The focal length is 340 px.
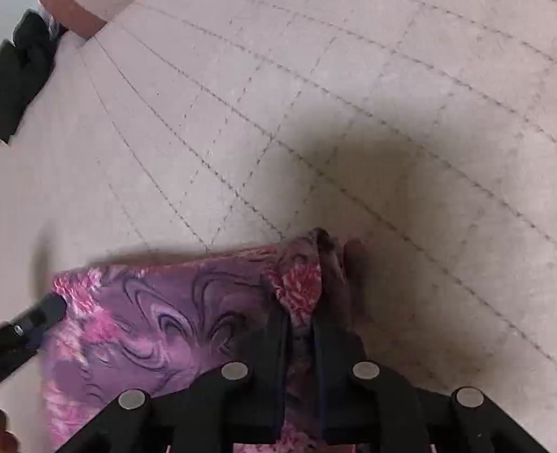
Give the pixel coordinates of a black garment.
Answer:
(19, 76)

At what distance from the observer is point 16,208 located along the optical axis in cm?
38.9

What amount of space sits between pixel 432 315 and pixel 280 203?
0.261 ft

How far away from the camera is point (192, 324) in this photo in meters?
0.126

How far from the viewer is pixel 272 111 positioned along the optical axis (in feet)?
0.522

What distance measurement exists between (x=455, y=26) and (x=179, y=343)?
7.32 inches

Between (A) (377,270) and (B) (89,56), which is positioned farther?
(B) (89,56)

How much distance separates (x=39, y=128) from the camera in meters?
0.394

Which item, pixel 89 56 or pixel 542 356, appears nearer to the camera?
pixel 542 356

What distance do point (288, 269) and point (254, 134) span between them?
8.4 cm

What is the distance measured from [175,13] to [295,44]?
0.525ft

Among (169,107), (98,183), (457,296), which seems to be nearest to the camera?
(457,296)

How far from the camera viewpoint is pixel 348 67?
14.1 cm

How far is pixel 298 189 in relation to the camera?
14.4 centimetres

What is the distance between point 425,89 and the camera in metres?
0.120

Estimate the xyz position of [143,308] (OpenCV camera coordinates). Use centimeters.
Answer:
(-6.1, 3.7, 13.8)

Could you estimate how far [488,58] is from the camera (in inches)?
4.17

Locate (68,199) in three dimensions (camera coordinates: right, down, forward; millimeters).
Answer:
(-201, -24, 272)
